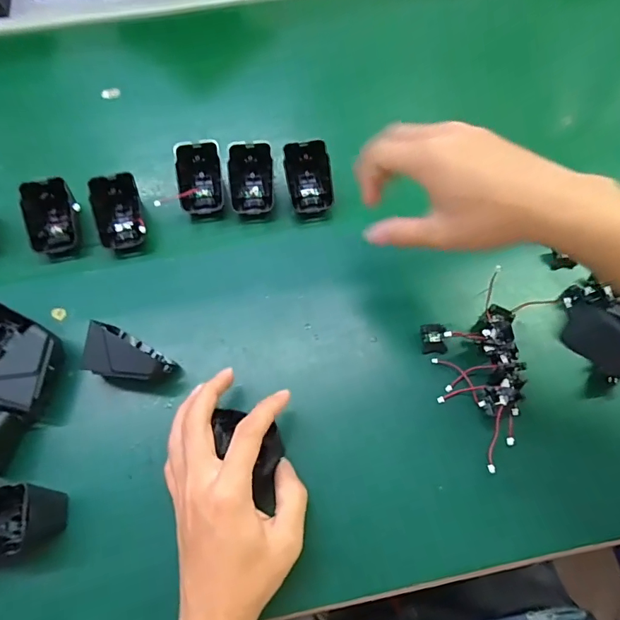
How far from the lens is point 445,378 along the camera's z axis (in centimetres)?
35.5

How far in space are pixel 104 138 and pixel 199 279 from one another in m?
0.58

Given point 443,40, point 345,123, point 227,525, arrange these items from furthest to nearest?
1. point 345,123
2. point 443,40
3. point 227,525

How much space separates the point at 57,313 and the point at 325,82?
83.8cm

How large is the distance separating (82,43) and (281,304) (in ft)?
2.11

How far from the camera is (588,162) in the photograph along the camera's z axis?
0.97 metres

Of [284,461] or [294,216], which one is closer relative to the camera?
[284,461]

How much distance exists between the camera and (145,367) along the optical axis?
328 millimetres

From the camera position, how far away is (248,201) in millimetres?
433

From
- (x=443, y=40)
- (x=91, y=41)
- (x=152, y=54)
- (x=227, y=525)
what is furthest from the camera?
(x=443, y=40)

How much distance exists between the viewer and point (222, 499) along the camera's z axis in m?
0.27

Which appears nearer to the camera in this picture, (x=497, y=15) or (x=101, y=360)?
(x=101, y=360)

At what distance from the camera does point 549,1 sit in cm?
77.6

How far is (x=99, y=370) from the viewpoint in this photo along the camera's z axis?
331mm

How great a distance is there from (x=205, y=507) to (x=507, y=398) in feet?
0.75

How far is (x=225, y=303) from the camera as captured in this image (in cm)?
39.3

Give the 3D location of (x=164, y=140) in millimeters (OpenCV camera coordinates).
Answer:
(-304, -356, 907)

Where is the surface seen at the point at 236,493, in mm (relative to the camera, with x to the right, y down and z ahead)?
(-45, 114, 268)

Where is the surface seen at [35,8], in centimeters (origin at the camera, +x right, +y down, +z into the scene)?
(-38.0, -41.7, 60.0)

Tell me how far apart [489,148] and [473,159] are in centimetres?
1.7

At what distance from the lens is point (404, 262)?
0.42 m

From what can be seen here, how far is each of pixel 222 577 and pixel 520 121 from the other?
41.79 inches

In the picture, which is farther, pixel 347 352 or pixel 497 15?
pixel 497 15
